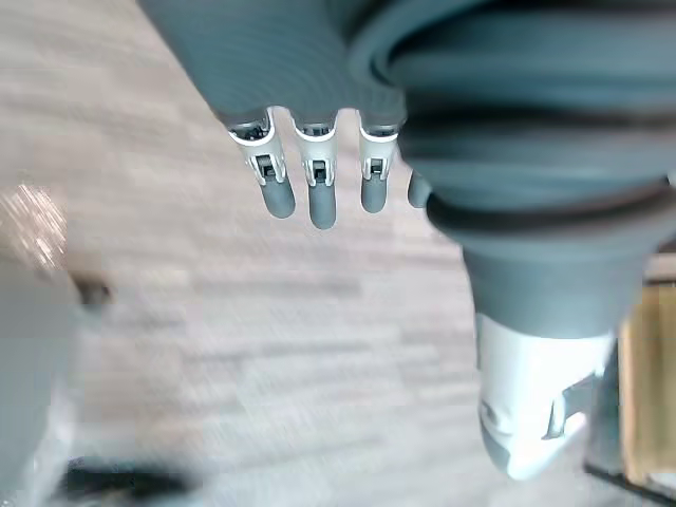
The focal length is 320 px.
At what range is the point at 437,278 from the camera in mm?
750

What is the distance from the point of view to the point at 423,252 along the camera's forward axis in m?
0.736

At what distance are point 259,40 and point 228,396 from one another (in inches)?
22.39

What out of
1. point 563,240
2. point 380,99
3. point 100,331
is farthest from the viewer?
point 100,331

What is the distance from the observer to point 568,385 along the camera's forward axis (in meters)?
0.071

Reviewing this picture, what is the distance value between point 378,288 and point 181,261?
377mm

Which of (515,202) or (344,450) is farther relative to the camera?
(344,450)

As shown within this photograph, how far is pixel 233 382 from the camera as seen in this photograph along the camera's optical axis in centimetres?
53.4

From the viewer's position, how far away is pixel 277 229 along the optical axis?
584 mm

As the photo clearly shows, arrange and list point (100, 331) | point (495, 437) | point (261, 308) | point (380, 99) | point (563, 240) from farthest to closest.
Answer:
point (261, 308), point (100, 331), point (495, 437), point (380, 99), point (563, 240)

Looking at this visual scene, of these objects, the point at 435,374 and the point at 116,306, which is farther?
the point at 435,374

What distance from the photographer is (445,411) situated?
0.735 meters

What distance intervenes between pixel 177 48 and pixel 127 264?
0.512 metres

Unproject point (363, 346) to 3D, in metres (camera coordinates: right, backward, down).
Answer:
(0.034, -0.652, 0.174)

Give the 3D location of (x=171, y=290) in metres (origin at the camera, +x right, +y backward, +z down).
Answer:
(-0.276, -0.500, 0.045)

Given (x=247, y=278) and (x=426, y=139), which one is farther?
(x=247, y=278)

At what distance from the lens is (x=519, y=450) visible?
0.095m

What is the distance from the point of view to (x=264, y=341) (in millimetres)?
562

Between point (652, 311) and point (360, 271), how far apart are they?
33.60 inches

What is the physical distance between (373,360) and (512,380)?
609 mm

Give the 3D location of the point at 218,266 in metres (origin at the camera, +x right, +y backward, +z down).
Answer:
(-0.217, -0.533, 0.007)

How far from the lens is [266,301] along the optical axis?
22.38 inches
